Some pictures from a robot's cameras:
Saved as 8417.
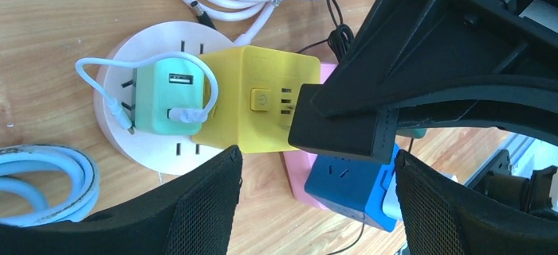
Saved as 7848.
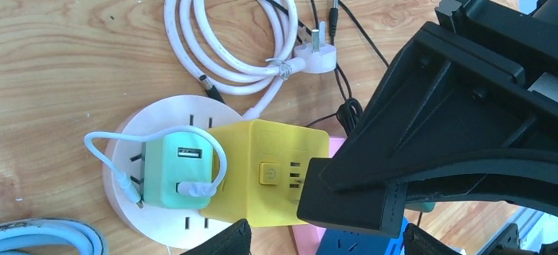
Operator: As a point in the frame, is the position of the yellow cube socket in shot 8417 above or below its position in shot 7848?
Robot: above
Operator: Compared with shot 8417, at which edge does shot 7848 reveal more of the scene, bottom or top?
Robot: top
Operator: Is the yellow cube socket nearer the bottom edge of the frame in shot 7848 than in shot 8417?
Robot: yes
